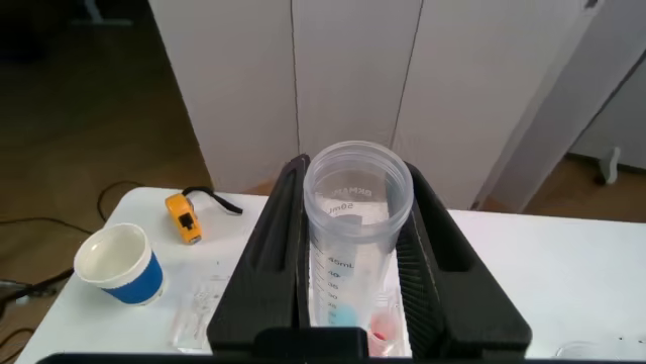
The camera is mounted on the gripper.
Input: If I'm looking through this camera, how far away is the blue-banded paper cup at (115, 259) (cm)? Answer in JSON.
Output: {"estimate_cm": 37.1}
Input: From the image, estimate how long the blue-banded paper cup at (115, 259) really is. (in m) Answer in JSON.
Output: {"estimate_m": 0.099}
